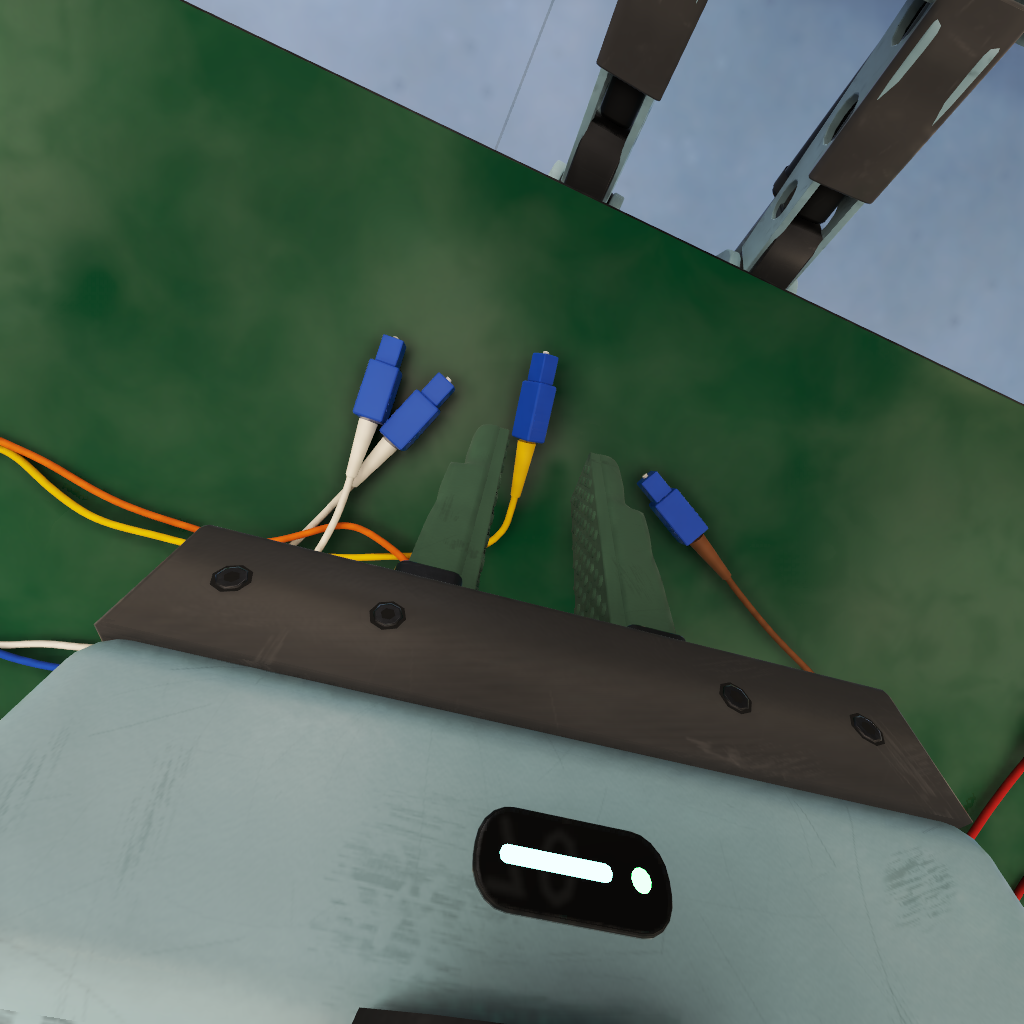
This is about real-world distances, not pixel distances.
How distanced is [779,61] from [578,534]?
4.460ft

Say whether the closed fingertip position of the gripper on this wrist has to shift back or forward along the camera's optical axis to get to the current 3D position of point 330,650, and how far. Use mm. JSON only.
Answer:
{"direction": "back", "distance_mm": 98}

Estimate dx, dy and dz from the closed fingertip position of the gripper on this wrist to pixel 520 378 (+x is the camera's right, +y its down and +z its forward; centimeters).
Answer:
(-0.6, -4.3, 4.3)

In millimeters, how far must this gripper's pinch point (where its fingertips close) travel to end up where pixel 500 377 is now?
63

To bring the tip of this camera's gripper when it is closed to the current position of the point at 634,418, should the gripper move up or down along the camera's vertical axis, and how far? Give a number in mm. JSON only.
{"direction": "up", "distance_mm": 26}

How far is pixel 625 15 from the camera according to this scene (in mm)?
356

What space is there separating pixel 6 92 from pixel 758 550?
0.37 metres

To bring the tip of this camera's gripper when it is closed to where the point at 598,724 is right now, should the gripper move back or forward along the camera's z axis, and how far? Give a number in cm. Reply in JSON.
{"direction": "back", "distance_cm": 9.7}

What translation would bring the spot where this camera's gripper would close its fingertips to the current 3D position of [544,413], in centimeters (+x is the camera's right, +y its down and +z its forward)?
(0.3, -2.5, 3.1)

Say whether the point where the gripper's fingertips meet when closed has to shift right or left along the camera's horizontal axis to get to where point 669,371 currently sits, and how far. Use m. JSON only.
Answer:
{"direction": "right", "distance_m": 0.060}

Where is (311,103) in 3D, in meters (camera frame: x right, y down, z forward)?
(-0.082, -0.166, 0.180)

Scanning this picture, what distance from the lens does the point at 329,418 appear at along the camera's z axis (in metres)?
0.19

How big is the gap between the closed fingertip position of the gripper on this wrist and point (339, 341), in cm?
10.9

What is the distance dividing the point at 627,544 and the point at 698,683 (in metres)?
0.05

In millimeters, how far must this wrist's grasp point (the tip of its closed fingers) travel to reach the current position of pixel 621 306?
93

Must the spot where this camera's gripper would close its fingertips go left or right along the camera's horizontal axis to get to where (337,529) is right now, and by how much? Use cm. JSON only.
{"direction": "left", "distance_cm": 8.9}

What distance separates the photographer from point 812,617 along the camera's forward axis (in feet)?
0.70

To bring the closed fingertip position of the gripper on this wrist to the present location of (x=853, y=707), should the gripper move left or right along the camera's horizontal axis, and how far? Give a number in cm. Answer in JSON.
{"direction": "right", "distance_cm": 4.2}

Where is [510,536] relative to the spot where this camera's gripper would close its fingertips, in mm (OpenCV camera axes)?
(-11, 27, 51)

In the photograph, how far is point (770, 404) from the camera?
20.1 cm
